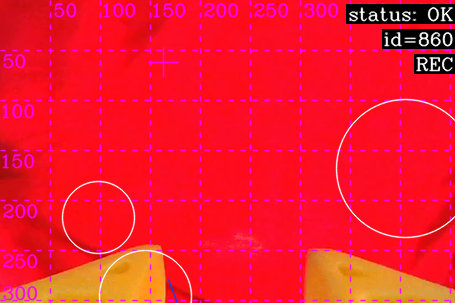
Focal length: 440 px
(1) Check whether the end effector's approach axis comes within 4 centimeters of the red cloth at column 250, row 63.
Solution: yes
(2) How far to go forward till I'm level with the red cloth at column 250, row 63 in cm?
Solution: 18.8
